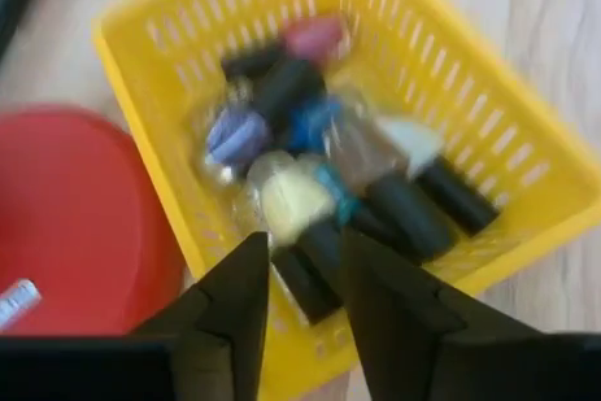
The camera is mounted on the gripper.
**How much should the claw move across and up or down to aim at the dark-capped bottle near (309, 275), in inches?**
right: 0 inches, then down: 1 inch

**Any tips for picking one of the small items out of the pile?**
Close the fingers gently around a single item and lift it straight up so its neighbours don't get dragged along.

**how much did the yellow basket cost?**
Can't tell, nothing in the photo shows its price.

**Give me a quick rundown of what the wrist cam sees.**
A yellow plastic basket with slotted sides sits on a pale, wood-look surface, holding a jumble of small items with black, blue, purple, pink and cream parts. A round red object is beside it on the left, and dark gripper fingers reach in from the bottom. The image is quite blurry.

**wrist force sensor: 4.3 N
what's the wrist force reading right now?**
The wrist force sensor reads 4.3 N.

